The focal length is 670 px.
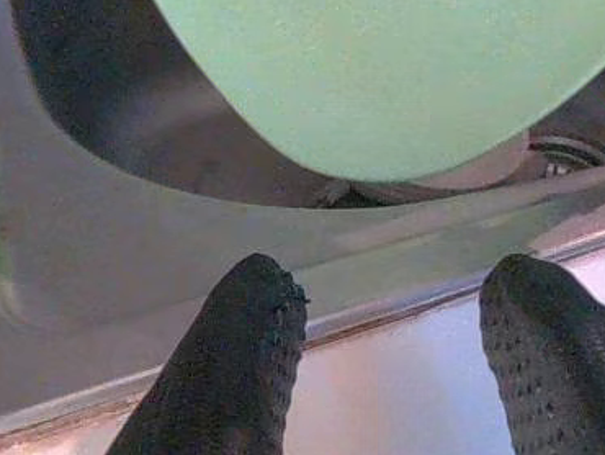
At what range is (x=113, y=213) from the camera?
177 mm

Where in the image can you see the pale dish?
[486,166]

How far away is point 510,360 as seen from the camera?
0.286 feet

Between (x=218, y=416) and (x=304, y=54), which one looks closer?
(x=218, y=416)

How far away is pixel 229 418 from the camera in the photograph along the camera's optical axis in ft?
0.22

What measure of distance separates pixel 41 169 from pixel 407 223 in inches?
4.14

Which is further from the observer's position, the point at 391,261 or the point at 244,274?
the point at 391,261

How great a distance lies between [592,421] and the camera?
64 mm

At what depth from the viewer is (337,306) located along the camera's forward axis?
150mm

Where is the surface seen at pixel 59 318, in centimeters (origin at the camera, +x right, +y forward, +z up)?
(-5.5, 15.0, -2.1)

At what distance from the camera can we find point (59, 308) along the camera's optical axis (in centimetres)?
15.2

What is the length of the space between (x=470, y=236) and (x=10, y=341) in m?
0.11

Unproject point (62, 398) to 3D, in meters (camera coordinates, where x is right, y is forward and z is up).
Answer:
(-0.048, 0.133, -0.035)

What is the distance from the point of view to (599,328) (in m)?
0.07

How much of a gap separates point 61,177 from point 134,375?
0.08 metres

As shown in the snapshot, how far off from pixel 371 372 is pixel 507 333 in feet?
0.18

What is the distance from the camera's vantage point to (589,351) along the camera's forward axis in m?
0.07

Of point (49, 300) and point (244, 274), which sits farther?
point (49, 300)
